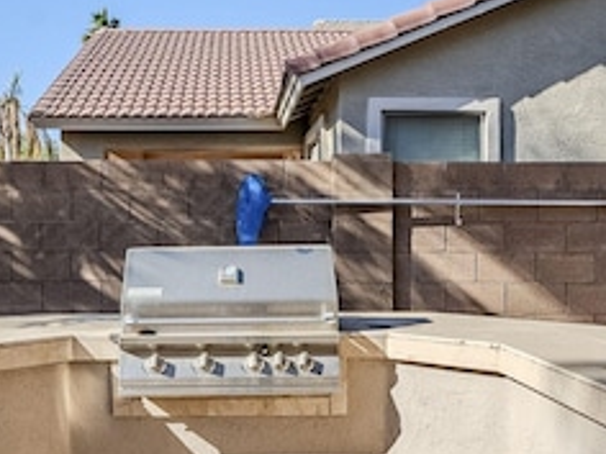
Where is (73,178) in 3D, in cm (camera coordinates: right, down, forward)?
(-175, -37, 686)

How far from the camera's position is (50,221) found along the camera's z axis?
6.86 m

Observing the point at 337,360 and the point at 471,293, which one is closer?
the point at 337,360

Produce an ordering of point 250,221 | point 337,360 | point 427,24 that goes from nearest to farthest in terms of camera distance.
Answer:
point 337,360 < point 250,221 < point 427,24

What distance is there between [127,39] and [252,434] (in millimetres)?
13069

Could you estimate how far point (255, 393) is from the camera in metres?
3.73

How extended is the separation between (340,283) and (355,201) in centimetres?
63

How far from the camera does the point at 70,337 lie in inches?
154

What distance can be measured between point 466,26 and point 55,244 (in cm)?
463

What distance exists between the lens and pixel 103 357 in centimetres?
389

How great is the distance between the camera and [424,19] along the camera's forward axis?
890 cm

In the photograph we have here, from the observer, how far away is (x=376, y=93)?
915 cm

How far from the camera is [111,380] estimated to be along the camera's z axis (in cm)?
394

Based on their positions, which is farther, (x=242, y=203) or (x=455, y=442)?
(x=242, y=203)

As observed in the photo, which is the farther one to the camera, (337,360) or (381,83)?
(381,83)

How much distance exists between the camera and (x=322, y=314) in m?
3.79

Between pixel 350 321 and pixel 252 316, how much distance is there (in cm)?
78

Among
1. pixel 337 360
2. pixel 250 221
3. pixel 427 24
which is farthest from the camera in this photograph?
pixel 427 24

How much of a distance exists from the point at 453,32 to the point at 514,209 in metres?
2.66

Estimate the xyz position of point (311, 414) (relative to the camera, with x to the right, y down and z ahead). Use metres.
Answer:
(0.03, 0.81, 3.96)

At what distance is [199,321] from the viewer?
12.2ft

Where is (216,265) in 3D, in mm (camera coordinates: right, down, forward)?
(-374, 167, 3924)

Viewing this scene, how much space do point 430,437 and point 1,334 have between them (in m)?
1.92
